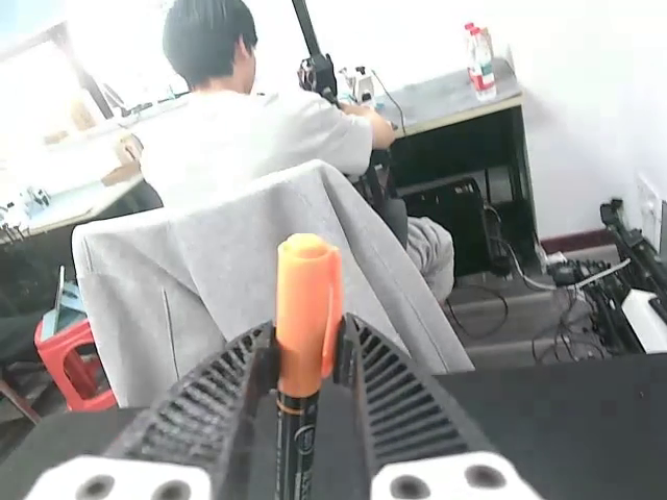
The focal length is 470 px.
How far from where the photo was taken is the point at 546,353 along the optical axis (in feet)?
4.471

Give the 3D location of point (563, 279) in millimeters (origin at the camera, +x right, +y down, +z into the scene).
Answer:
(751, 108, 1515)

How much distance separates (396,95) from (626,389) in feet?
4.616

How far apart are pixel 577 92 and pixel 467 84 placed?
1.075 ft

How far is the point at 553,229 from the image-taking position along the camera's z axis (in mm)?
1703

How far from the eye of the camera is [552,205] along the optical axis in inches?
65.33

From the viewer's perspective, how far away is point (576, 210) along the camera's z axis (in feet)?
5.417

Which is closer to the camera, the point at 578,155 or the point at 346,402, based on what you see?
the point at 346,402

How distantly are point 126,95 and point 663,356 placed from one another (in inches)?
89.58

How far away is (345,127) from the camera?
2.785 feet

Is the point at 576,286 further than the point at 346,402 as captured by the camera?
Yes

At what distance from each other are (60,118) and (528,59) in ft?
6.816

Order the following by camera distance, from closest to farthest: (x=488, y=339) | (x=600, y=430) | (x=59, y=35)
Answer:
1. (x=600, y=430)
2. (x=488, y=339)
3. (x=59, y=35)

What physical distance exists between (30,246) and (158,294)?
5.452 feet

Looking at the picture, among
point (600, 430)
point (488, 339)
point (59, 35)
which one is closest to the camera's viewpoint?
point (600, 430)

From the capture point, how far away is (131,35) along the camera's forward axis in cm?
204.2

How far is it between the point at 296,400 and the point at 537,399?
415mm

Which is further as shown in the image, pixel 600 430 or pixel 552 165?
pixel 552 165

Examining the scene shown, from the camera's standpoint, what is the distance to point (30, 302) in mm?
2224

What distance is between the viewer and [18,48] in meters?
2.150

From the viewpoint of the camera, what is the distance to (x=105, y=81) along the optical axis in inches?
85.39

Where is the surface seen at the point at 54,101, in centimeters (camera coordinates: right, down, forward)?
(-129.7, -68.6, 225.8)

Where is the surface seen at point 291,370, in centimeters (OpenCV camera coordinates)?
(-1.0, 3.4, 12.8)
